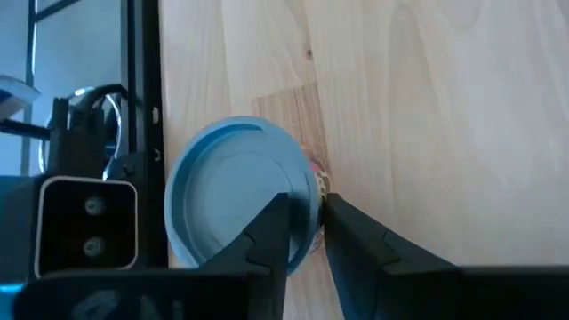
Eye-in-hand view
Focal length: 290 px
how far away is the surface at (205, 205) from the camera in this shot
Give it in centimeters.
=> 11.3 cm
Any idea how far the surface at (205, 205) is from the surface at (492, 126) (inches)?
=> 4.2 in
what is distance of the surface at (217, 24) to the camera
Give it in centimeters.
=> 14.4 cm
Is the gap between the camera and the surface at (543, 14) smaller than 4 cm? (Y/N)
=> N
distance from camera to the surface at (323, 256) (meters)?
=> 0.112 m
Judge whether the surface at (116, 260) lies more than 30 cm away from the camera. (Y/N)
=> N
